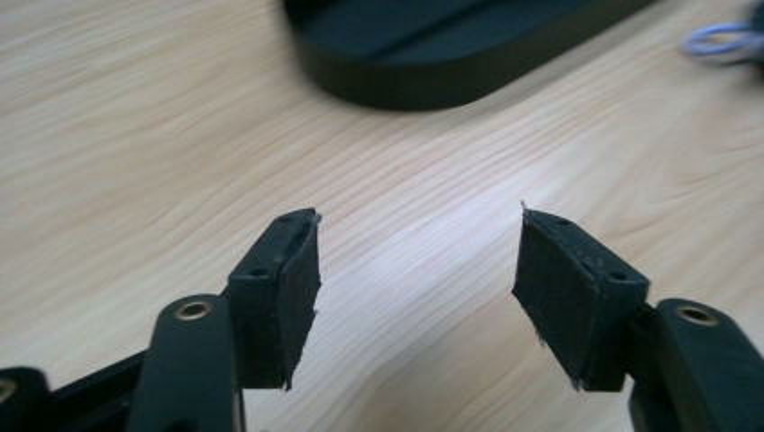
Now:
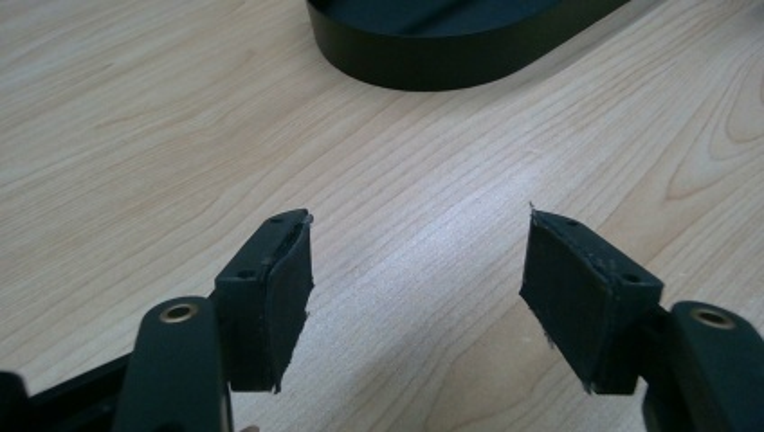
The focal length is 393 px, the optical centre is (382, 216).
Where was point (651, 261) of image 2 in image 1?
hidden
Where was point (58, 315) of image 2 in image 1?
[1, 316]
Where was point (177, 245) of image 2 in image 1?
[131, 251]
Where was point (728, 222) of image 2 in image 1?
[667, 258]
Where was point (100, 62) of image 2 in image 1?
[78, 61]
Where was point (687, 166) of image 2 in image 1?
[635, 201]
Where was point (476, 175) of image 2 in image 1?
[432, 198]
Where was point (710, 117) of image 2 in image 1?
[662, 155]
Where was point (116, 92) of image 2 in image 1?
[90, 93]
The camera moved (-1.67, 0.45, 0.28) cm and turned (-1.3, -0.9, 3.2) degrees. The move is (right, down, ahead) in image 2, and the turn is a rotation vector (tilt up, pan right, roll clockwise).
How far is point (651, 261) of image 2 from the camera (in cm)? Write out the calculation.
In image 1: hidden, so can't triangulate
Estimated depth ≈ 14.0 cm
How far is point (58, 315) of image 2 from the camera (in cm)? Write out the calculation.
In image 1: (1, 316)
Lens distortion: small
With the camera's turn undone = (1, 316) rotated by (1.3, 0.9, -3.2) degrees = (21, 326)
Shift in x = 21 - 58 = -37 px
Pixels from centre = 21 - 382 = -361 px
Depth = (focal length · move right - pixels from centre · move ahead) / shift = (393 · (-1.67) - (-361) · 0.28) / (-37) = (-656.31 - (-101.08)) / (-37) = -555.23 / (-37) = 15.0 cm
